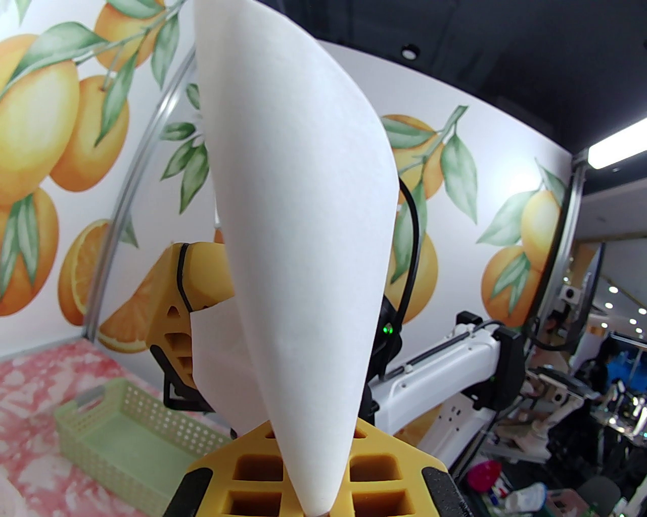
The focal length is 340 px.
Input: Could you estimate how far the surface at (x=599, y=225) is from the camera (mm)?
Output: roughly 2847 mm
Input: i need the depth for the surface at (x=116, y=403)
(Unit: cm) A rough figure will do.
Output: roughly 51 cm
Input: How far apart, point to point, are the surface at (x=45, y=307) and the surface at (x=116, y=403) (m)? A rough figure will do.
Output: roughly 0.30 m
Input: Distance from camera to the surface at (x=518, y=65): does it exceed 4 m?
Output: no
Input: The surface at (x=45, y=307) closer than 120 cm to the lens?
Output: yes
